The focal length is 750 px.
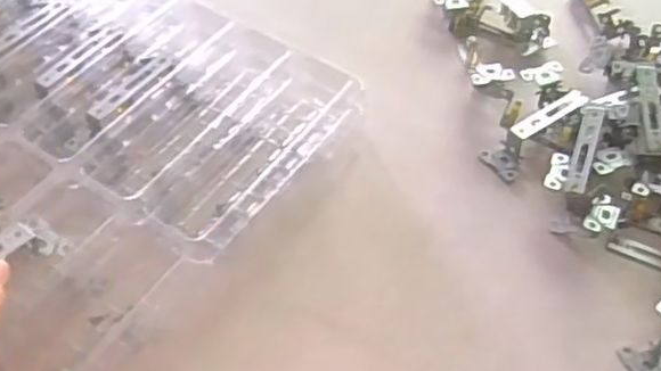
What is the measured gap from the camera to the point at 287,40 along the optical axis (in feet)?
1.962

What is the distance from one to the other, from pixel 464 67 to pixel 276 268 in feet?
0.758

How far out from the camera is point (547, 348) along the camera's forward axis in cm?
43.7

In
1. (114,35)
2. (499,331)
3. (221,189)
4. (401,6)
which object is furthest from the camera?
(401,6)

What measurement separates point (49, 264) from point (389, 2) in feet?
1.149

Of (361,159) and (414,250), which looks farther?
(361,159)

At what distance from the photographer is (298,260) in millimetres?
482

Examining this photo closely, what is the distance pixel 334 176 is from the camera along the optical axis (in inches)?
20.68

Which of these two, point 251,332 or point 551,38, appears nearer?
point 251,332

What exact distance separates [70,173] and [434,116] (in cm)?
25.7

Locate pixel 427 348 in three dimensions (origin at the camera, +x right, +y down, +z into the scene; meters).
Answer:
(0.057, 0.095, 0.436)

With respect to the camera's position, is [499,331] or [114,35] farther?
[114,35]

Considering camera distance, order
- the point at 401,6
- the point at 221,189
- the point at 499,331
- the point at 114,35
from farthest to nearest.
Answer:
the point at 401,6 > the point at 114,35 > the point at 221,189 > the point at 499,331

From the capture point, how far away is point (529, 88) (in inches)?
21.69

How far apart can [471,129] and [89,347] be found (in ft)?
0.981

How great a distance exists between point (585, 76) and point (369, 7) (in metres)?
0.188

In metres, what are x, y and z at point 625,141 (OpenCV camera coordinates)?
(0.206, -0.031, 0.514)

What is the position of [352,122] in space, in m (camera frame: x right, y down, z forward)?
(0.016, -0.044, 0.524)

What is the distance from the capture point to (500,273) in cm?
46.6

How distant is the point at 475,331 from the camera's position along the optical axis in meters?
0.442

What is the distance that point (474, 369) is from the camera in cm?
43.1

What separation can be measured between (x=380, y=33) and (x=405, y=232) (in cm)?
19.4

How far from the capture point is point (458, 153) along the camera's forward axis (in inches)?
21.14
